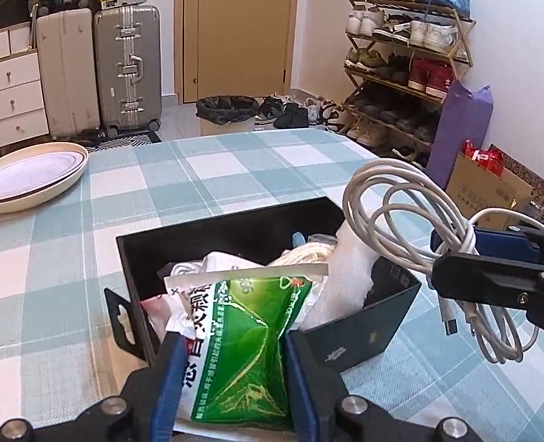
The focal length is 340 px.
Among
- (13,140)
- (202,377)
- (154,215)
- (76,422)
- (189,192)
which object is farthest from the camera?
(13,140)

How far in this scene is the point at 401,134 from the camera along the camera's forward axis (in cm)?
168.6

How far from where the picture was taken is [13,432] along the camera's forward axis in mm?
50

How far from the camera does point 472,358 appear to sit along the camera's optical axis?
248 mm

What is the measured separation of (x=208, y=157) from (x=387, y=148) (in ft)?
4.993

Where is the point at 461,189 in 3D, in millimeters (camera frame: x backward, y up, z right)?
(-1230, 143, 771)

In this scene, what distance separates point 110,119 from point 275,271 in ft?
6.081

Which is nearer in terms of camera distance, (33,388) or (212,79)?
(33,388)

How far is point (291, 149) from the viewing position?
580 millimetres

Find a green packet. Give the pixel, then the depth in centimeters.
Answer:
(246, 356), 11.3 centimeters

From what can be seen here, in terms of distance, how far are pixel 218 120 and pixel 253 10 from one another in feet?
4.949

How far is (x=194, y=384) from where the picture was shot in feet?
0.348

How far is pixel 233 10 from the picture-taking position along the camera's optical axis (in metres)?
2.102

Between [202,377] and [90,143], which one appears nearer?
[202,377]

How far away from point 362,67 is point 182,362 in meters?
1.839

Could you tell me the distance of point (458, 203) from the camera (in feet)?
4.132

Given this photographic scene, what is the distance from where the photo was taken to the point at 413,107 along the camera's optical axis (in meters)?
1.598

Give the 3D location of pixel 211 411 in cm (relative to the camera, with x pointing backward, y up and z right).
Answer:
(-10.2, -6.5, -2.0)
